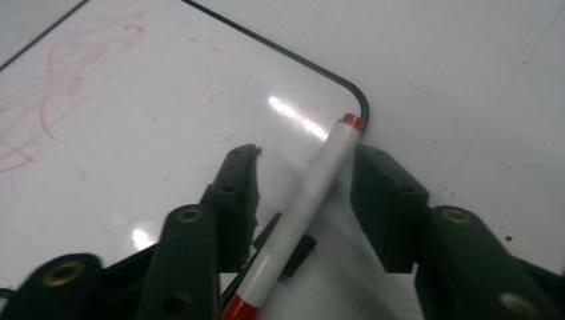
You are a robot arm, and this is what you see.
<question>Which is farther out, the spot at pixel x=191, y=98 or the marker near x=313, y=194?</question>
<answer>the spot at pixel x=191, y=98</answer>
<question>Need depth of the spot at pixel x=332, y=250 from the camera.</question>
<answer>10.9 centimeters</answer>
<question>Which one is more distant from the lens: the spot at pixel x=524, y=232 or the spot at pixel x=133, y=62?</question>
<answer>the spot at pixel x=133, y=62</answer>
